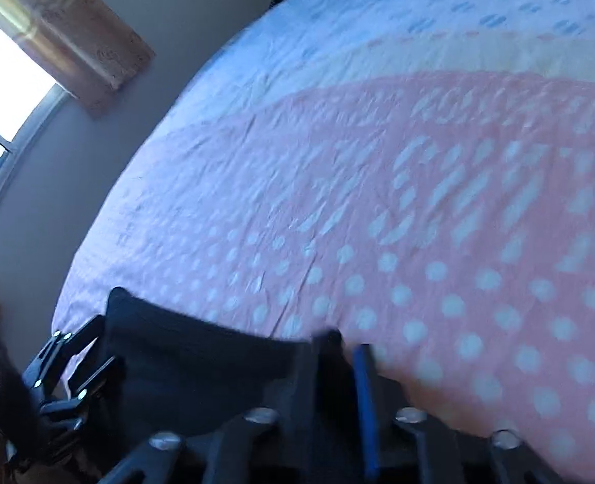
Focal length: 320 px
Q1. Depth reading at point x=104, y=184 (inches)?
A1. 46.2 inches

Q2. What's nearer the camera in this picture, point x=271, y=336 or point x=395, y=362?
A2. point x=395, y=362

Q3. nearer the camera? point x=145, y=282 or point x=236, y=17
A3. point x=145, y=282

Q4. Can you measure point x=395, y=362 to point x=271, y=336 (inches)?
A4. 2.7 inches

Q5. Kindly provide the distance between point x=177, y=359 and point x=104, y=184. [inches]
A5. 50.7 inches

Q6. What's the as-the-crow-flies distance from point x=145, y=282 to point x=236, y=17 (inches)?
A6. 69.1 inches

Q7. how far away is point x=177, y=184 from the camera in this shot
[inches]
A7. 13.3 inches

